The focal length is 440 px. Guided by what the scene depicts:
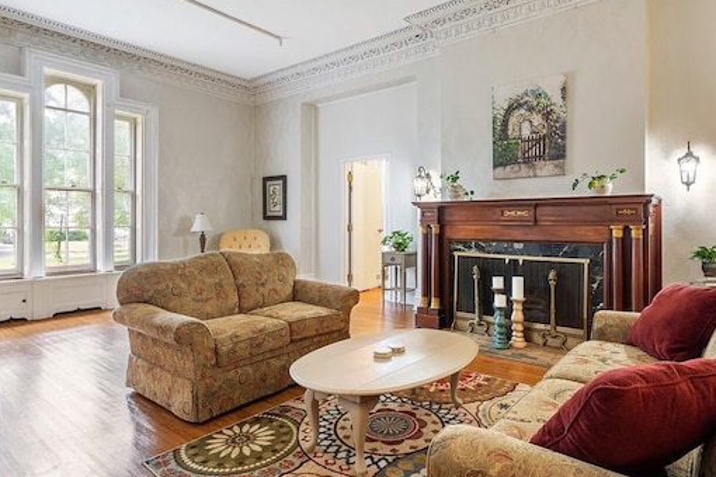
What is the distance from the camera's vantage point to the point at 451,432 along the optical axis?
3.87 feet

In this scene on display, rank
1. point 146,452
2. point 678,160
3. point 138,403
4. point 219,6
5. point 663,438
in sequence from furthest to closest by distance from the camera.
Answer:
point 219,6
point 678,160
point 138,403
point 146,452
point 663,438

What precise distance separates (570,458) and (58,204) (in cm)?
653

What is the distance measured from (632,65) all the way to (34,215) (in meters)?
6.69

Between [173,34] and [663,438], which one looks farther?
[173,34]

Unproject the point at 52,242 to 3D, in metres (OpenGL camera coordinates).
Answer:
(-3.81, -0.04, -5.84)

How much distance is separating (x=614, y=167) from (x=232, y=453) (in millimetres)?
3782

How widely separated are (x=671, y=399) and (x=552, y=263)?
330 cm

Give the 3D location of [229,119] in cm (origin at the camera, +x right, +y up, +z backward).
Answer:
(-215, 202, -763)

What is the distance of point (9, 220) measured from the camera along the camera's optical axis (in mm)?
5509

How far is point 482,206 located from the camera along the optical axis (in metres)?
4.41

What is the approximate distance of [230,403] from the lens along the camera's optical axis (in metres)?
2.82

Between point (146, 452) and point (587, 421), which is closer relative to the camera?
point (587, 421)

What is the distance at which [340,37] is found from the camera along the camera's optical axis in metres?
5.69

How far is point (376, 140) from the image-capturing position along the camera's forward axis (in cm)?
637

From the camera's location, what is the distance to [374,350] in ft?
8.41

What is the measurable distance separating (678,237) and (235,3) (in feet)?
16.4

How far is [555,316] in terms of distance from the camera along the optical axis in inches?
158

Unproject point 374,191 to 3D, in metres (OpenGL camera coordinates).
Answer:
(0.30, 0.82, -7.67)

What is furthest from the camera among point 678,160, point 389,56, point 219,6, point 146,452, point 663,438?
point 389,56

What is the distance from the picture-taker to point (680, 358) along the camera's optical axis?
1.98 metres

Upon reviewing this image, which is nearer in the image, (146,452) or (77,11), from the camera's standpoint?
(146,452)

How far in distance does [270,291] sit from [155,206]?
3.76m
